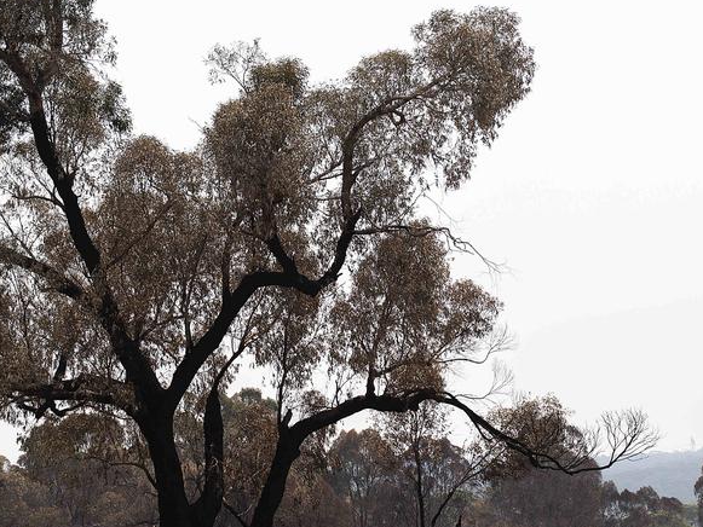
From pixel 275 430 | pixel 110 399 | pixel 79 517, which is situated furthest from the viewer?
pixel 79 517

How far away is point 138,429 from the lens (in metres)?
20.0

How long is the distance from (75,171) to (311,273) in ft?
16.0

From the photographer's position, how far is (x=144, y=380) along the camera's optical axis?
59.9 feet

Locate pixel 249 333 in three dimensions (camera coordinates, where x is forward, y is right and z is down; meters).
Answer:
(20.60, -2.01, 1.37)

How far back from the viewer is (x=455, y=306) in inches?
824

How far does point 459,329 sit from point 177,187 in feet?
20.3

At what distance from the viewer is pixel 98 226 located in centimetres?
1944

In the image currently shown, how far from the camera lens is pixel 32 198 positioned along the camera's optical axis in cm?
1982

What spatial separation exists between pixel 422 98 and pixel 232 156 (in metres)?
3.70

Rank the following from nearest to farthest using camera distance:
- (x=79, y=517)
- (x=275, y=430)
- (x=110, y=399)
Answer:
(x=110, y=399)
(x=275, y=430)
(x=79, y=517)

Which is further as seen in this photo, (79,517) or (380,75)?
(79,517)

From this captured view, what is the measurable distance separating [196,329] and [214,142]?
12.6 ft

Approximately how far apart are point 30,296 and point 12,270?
0.58 m

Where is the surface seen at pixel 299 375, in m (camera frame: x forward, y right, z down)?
(20.92, -1.05, 2.24)

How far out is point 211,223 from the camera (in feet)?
59.6

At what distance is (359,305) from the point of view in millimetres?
20217

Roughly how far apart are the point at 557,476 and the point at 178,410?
5639 centimetres

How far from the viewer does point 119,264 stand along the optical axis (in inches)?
729

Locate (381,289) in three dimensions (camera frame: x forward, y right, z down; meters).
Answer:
(20.01, 0.56, 0.49)

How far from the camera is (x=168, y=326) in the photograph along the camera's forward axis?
19.4 meters

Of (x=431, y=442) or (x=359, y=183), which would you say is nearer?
(x=359, y=183)

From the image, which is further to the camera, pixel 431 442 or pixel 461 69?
pixel 431 442
